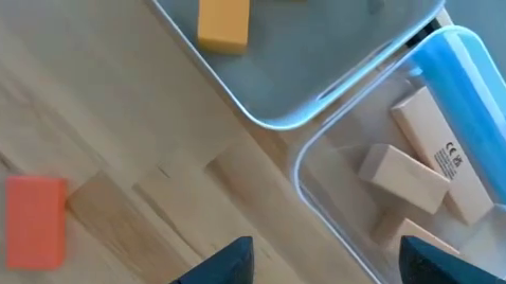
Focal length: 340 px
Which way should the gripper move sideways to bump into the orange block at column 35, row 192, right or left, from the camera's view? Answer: left
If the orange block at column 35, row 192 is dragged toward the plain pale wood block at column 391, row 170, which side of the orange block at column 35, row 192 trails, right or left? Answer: left
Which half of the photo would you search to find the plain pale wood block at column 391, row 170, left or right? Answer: right
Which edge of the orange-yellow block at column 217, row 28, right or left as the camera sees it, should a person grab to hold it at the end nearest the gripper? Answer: right
